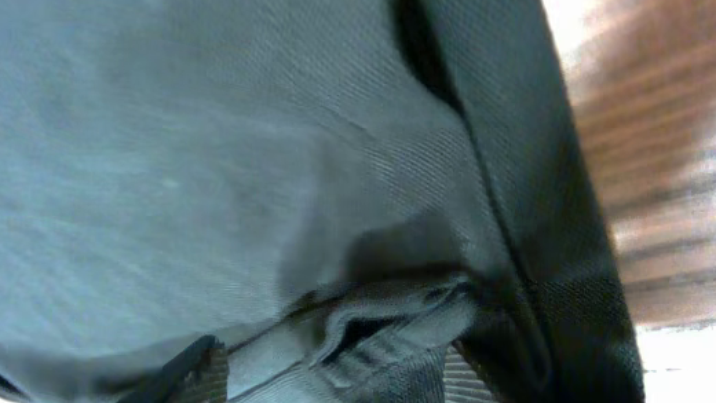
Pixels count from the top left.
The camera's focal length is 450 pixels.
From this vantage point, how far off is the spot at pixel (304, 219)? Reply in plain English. The image puts the spot at pixel (304, 219) at a depth of 3.9 in.
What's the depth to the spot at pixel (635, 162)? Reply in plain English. The camera is separated from the spot at pixel (635, 162) by 2.7 in.
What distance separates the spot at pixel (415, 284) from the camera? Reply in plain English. The spot at pixel (415, 284) is at a depth of 3.7 in.
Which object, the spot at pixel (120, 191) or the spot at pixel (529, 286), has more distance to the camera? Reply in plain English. Of the spot at pixel (120, 191) and the spot at pixel (529, 286), the camera is farther from the spot at pixel (120, 191).
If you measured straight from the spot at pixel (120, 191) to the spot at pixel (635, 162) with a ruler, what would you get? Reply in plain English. The real-world distance between the spot at pixel (120, 191) and the spot at pixel (635, 162) is approximately 4.6 in.
